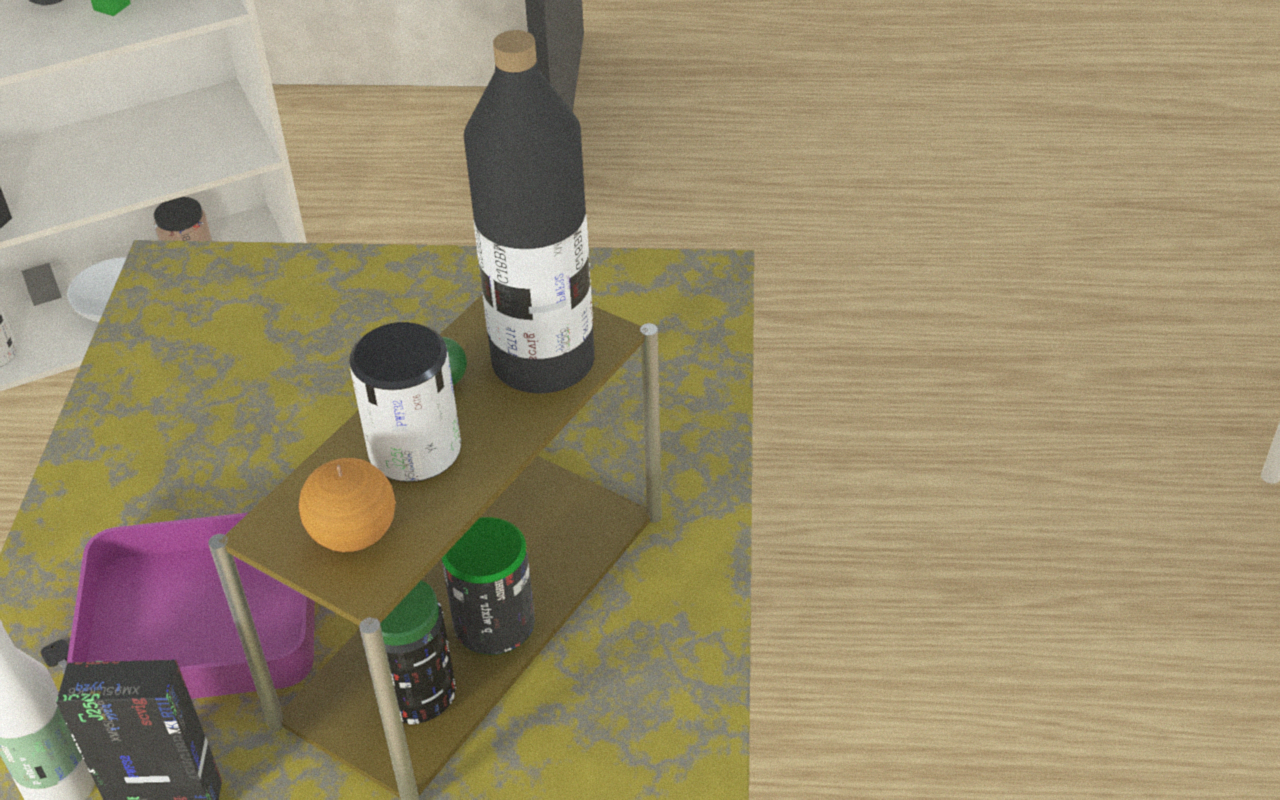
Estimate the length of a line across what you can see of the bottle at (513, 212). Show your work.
Physical size ≈ 8.5 cm
Opposite edges: (473, 215), (585, 207)
Size in pixels = √((585 − 473)² + (215 − 207)²) = 112 px
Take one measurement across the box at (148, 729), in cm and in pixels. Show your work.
Physical size ≈ 10.1 cm
Opposite edges: (69, 729), (202, 729)
Size in pixels = 202 − 69 = 133 px
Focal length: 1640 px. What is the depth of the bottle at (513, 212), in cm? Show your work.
Depth = focal length × physical size ÷ size in pixels = 1640 × 8.5 ÷ 112 = 124.5 cm
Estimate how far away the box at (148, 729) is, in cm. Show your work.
Depth = focal length × physical size ÷ size in pixels = 1640 × 10.1 ÷ 133 = 124.5 cm
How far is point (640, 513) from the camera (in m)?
1.578
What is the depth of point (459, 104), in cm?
320.1
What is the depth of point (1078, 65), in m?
3.241
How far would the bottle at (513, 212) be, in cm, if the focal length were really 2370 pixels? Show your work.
Depth = focal length × physical size ÷ size in pixels = 2370 × 8.5 ÷ 112 = 179.9 cm
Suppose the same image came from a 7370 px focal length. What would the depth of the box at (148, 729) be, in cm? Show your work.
Depth = focal length × physical size ÷ size in pixels = 7370 × 10.1 ÷ 133 = 559.7 cm
